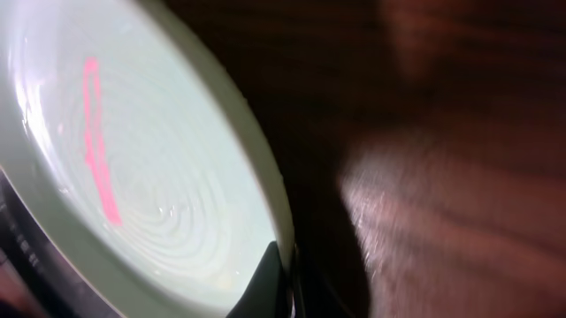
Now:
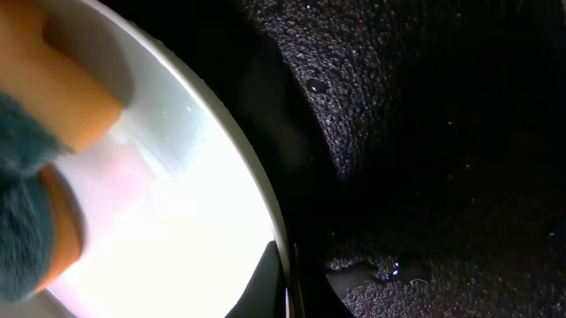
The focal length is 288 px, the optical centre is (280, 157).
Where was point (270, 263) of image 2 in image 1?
on the gripper
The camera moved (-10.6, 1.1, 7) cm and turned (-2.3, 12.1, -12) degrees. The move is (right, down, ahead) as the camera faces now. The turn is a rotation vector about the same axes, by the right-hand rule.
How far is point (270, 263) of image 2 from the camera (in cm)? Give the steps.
In image 1: it moves with the camera, so can't triangulate
Depth ~ 7.5 cm
